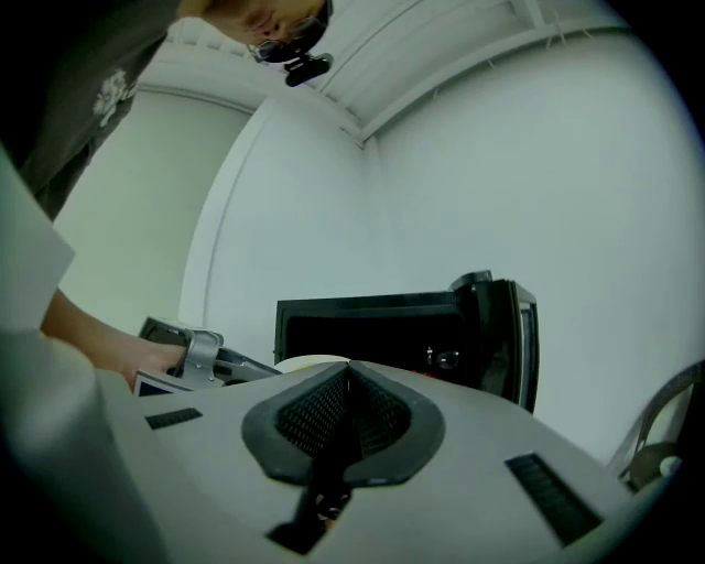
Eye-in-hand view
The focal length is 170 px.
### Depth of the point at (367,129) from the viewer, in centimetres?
125.9 cm

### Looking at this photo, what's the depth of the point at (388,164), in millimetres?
1177 mm

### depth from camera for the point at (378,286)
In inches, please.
43.9 in

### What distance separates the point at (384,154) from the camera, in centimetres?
121.4 cm

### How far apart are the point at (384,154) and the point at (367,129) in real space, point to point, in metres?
0.389 m

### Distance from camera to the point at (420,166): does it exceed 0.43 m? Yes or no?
Yes

